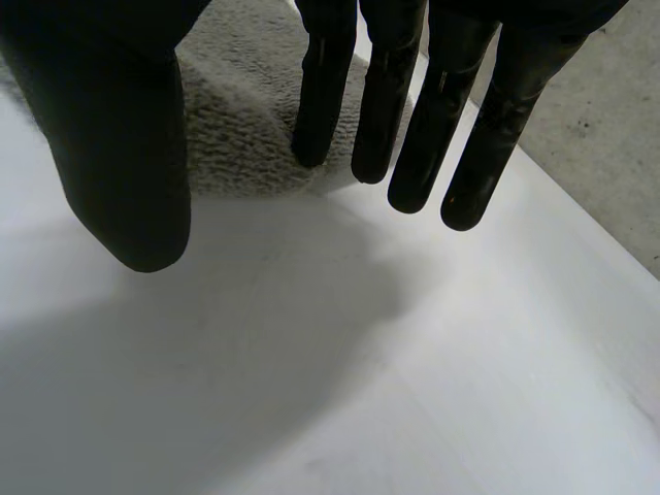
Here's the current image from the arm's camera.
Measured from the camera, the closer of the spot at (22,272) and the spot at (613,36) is the spot at (22,272).
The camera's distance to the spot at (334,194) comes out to 201 mm.
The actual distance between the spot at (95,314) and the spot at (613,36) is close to 656 mm.
